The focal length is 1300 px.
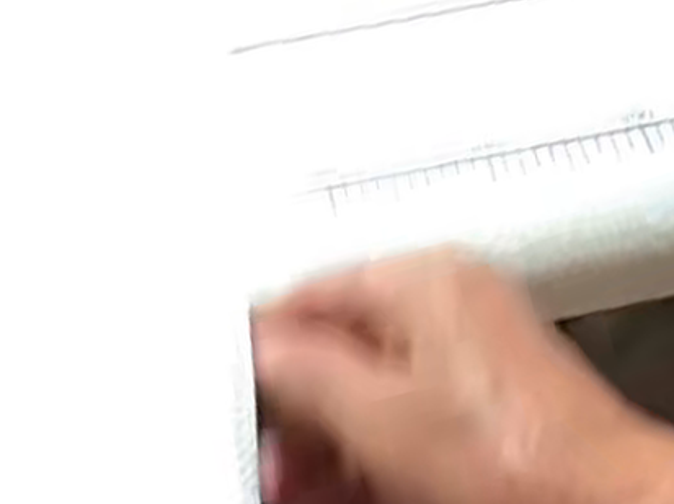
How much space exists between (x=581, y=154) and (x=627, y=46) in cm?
4.9

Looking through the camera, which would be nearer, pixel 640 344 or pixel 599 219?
pixel 599 219

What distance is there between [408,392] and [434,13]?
0.169 metres

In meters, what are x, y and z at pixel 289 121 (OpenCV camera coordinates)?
(-0.015, -0.041, 0.409)

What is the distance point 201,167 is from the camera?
1.300 feet

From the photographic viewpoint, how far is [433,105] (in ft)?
1.352

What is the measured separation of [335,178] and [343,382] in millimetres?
92

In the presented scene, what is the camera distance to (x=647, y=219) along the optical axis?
0.389 m

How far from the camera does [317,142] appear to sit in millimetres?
405

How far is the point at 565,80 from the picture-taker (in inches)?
16.36

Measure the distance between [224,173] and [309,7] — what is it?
0.075 meters

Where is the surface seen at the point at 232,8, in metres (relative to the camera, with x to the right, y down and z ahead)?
(-0.035, -0.082, 0.434)

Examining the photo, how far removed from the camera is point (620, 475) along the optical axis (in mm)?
289

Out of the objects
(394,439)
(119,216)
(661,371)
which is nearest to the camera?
(394,439)

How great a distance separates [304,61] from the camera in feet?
1.386

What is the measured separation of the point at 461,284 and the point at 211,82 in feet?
0.427

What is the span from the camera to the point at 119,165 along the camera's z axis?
15.36 inches

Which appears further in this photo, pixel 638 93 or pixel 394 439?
pixel 638 93

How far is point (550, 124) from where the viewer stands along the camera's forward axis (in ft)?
1.334

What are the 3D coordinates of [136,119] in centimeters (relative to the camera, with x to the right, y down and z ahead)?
(-6.1, -4.1, 40.0)

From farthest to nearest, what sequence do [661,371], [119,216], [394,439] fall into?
[661,371] > [119,216] > [394,439]

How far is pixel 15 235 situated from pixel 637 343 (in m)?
0.307

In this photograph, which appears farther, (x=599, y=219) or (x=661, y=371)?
(x=661, y=371)
